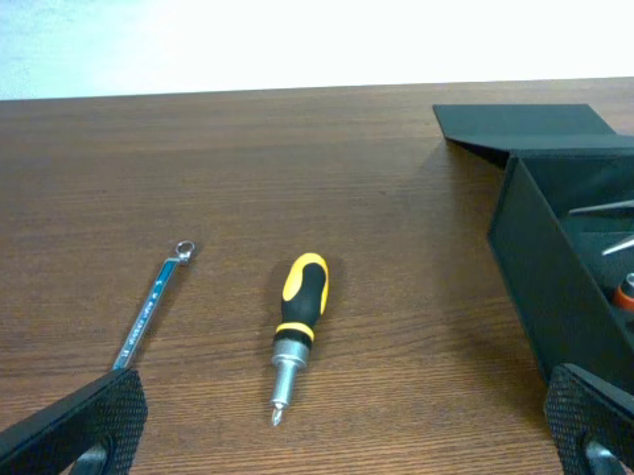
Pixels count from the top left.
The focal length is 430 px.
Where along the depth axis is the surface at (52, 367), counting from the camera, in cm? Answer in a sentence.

The range from the camera to the surface at (52, 367) is 28.2 cm.

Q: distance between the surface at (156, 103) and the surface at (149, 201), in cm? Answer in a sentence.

The distance separating the surface at (156, 103) and the surface at (149, 201) is roughly 20.5 cm.

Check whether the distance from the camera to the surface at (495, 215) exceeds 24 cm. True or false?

true

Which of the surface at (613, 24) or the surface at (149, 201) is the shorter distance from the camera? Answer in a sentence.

Between the surface at (613, 24) and the surface at (149, 201), the one closer to the camera is the surface at (149, 201).

